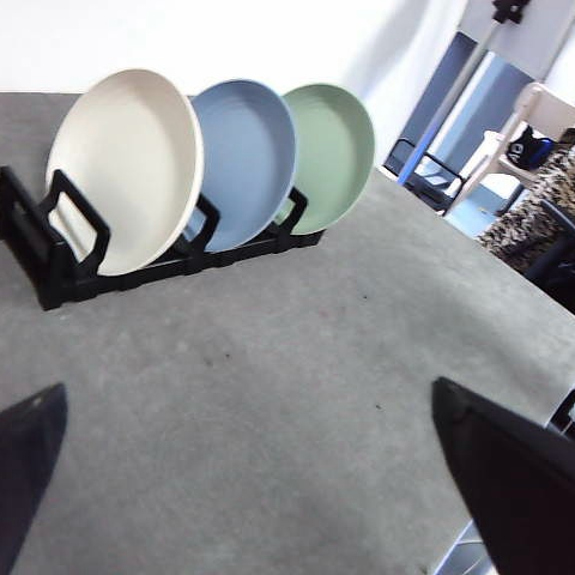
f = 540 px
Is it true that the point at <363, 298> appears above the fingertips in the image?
yes

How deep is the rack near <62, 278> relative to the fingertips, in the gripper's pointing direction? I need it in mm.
360

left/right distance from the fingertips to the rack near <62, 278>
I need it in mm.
174 left

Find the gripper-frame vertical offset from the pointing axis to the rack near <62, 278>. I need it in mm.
96 down

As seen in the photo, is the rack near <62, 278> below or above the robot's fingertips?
above

